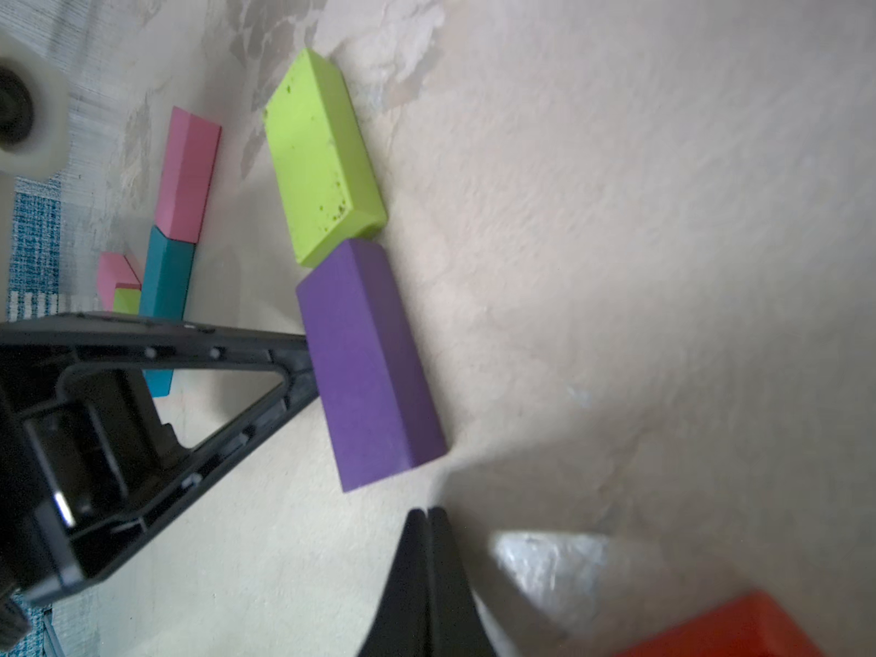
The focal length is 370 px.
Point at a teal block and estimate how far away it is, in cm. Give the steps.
Location: (169, 256)
Edges: (145, 270), (189, 277)
Apparent size = sqrt((189 - 145)^2 + (277 - 270)^2) = 45 px
Physical size ≈ 2.6 cm
Distance from the camera = focal length * physical size / apparent size = 370 * 2.6 / 45 = 21.4 cm
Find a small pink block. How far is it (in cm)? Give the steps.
Location: (191, 147)
Edges: (162, 171), (211, 179)
Apparent size = sqrt((211 - 162)^2 + (179 - 171)^2) = 50 px
Physical size ≈ 2.7 cm
Distance from the camera = focal length * physical size / apparent size = 370 * 2.7 / 50 = 20.0 cm
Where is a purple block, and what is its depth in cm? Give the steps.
Location: (385, 430)
Edges: (330, 254), (396, 473)
Apparent size = sqrt((396 - 330)^2 + (473 - 254)^2) = 229 px
Physical size ≈ 5.9 cm
Distance from the camera = focal length * physical size / apparent size = 370 * 5.9 / 229 = 9.5 cm
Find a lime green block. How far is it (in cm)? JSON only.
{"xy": [326, 181], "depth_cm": 11.0}
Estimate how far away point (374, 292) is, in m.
0.102
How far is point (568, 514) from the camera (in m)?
0.078
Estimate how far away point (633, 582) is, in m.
0.070
